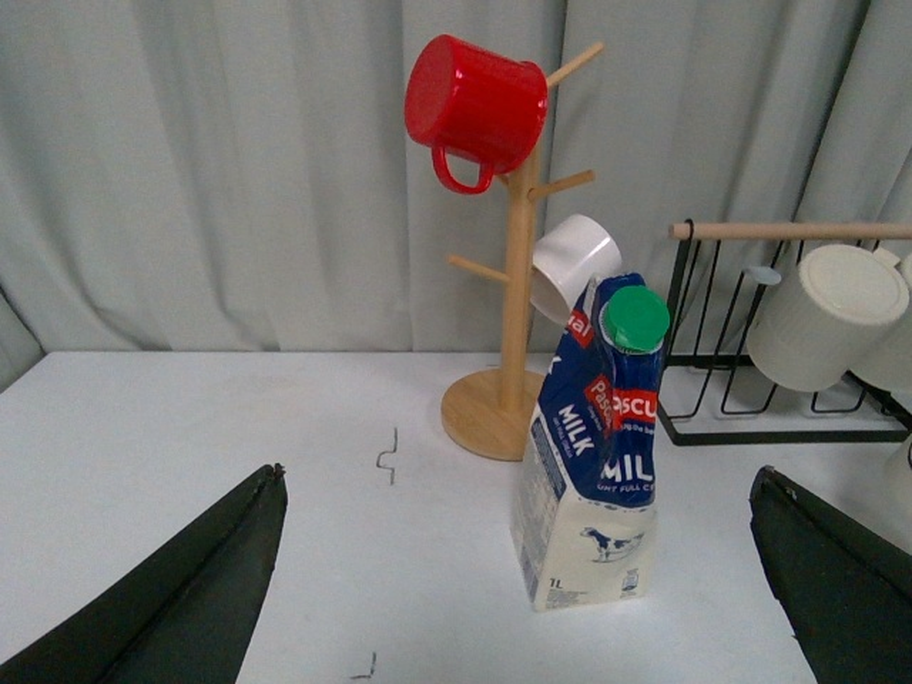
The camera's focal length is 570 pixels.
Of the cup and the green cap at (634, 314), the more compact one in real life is the green cap.
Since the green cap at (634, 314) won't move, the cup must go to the right in the image to meet it.
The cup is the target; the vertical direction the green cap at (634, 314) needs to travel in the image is up.
